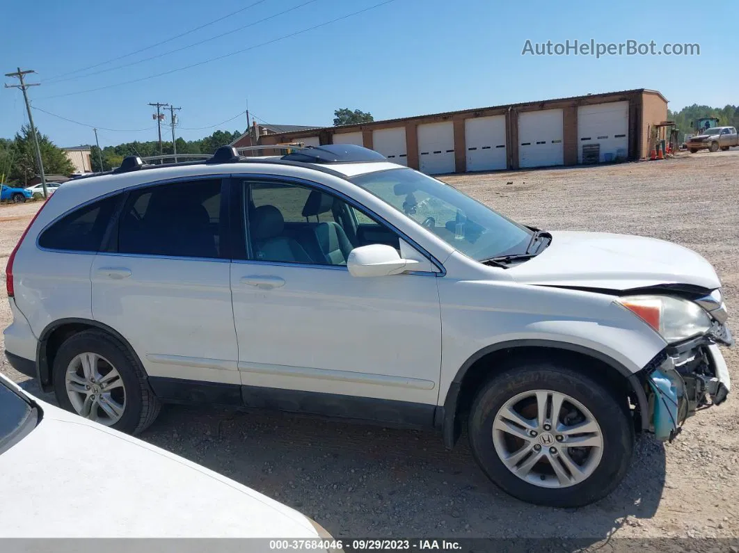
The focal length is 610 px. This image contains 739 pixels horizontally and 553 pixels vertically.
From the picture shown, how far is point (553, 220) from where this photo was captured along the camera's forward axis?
13.8 metres

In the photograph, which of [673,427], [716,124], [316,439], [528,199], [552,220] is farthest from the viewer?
[716,124]

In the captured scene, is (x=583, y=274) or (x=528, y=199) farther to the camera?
(x=528, y=199)

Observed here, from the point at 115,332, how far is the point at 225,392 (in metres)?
0.88

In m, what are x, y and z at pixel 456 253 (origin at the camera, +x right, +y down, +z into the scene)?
(0.48, -0.13, 3.38)

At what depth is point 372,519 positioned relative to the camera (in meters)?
3.33

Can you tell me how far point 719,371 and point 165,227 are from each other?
11.4 ft

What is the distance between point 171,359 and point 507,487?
87.8 inches

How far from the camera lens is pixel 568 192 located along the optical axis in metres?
20.8

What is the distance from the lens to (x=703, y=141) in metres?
41.9

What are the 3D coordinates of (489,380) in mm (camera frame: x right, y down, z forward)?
(654, 565, 3324)

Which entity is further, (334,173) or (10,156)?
(10,156)

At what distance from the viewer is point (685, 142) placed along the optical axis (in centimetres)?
4500

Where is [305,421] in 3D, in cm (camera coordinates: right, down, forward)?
(-47, 107, 451)

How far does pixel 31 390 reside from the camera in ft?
17.6

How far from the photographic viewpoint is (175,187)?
13.5 ft

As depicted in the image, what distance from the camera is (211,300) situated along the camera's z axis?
379 centimetres

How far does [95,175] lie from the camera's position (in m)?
4.46

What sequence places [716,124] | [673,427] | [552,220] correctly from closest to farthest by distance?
[673,427]
[552,220]
[716,124]

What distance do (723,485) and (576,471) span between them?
3.00 ft

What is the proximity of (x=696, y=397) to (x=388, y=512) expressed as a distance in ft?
5.73

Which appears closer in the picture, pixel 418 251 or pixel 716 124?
pixel 418 251

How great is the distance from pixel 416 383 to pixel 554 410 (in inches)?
29.3
